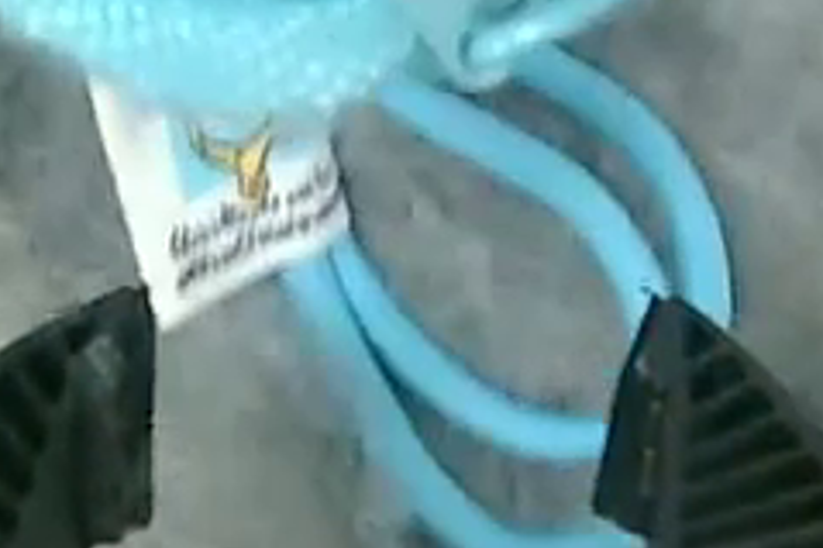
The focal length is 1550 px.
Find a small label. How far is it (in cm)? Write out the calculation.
Location: (225, 198)
Opposite edges: (121, 208), (328, 145)
Apparent size = sqrt((328 - 121)^2 + (208 - 145)^2) = 216 px
Actual size: about 2.5 cm
Depth = focal length * actual size / apparent size = 1550 * 2.5 / 216 = 17.9 cm
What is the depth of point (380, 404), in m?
0.18
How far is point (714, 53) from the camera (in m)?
0.20
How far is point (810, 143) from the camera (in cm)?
19.4
